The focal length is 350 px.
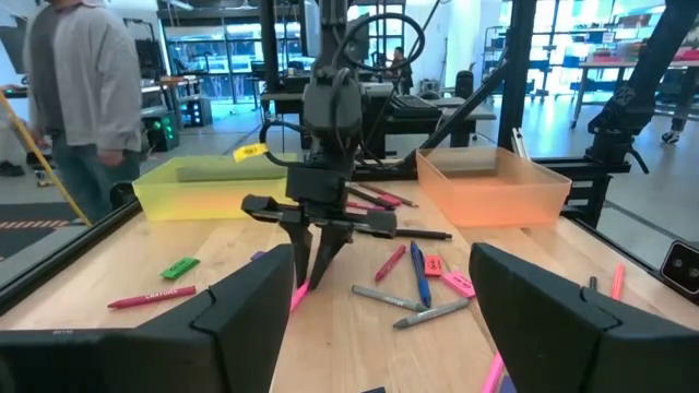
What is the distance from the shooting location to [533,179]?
61.7 cm

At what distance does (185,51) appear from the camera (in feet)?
15.40

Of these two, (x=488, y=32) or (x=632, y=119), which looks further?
(x=488, y=32)

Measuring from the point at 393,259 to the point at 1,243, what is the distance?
3.09 metres

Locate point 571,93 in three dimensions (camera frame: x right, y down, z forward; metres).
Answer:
(2.579, -1.252, 4.115)

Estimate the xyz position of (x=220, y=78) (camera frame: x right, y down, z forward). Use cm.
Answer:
(-182.4, -168.3, 485.7)

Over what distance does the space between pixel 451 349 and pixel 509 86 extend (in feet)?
1.95

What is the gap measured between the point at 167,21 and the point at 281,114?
445.5 cm

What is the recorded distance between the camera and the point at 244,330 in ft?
0.23

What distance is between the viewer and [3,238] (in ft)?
8.04

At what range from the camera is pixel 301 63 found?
4.150ft

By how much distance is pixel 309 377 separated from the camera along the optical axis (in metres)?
0.29

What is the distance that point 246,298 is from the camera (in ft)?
0.23

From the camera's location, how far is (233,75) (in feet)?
15.87

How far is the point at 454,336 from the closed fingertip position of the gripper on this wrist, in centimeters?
25.9

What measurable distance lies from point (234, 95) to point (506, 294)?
17.529 feet

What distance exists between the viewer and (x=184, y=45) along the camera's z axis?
4670 mm

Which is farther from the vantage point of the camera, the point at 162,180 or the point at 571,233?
the point at 162,180

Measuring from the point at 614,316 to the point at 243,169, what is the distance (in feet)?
2.44

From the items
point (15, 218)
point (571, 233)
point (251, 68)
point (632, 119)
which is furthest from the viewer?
point (251, 68)

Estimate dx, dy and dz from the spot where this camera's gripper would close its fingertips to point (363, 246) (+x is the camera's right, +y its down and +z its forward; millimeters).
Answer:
(5, 46, 386)

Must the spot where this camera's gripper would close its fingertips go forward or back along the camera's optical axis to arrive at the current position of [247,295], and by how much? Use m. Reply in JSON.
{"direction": "back", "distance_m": 0.038}

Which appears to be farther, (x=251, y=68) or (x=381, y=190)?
(x=251, y=68)

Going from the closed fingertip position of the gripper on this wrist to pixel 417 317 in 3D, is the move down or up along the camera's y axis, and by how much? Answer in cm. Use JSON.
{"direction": "down", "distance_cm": 9.7}

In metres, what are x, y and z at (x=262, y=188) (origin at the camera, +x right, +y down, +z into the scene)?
(-0.146, -0.019, 0.578)

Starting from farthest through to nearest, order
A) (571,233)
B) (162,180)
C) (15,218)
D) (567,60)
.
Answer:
(567,60)
(15,218)
(162,180)
(571,233)

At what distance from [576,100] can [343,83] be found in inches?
181.20
